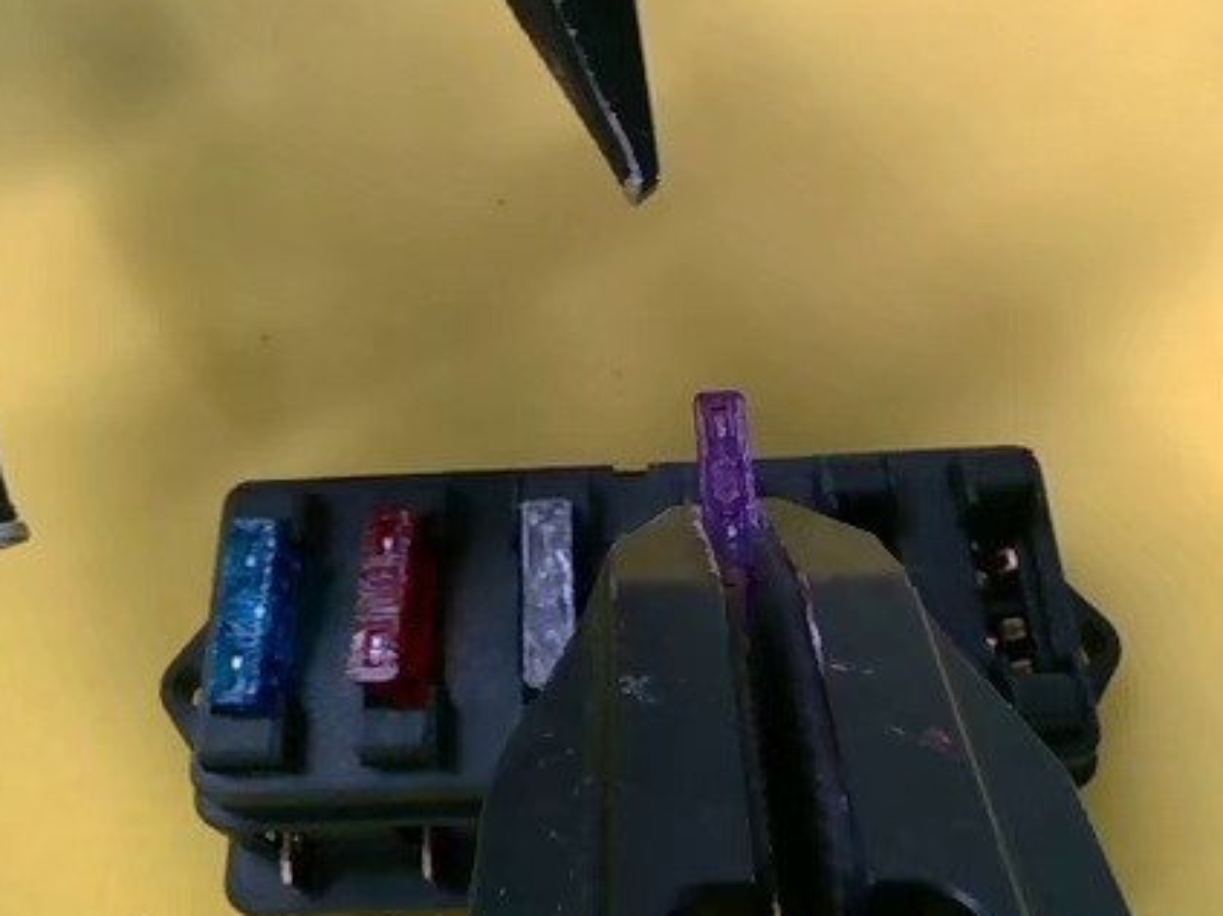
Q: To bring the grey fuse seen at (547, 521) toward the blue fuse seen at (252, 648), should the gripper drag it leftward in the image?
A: yes
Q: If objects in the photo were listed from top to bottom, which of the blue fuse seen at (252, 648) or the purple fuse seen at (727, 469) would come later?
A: the blue fuse
